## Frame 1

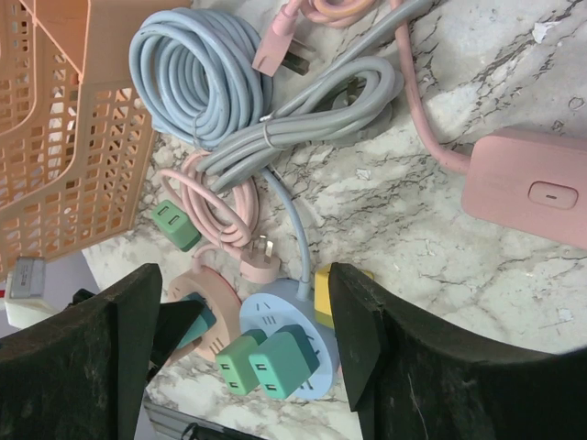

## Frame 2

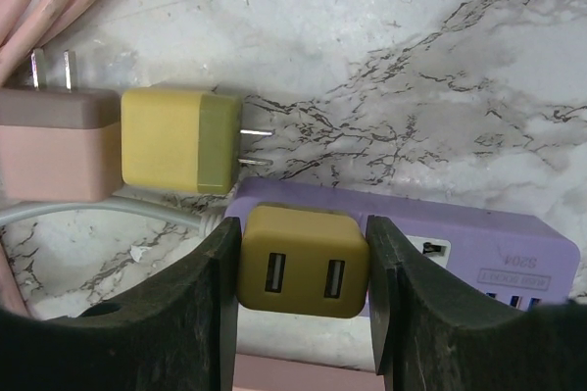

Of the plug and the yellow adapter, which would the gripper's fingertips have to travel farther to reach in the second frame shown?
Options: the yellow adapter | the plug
the plug
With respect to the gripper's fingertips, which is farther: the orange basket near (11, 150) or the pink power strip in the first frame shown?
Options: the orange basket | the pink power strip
the orange basket
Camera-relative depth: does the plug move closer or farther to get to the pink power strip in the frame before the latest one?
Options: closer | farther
closer
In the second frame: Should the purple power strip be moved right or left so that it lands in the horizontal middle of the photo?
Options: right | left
left
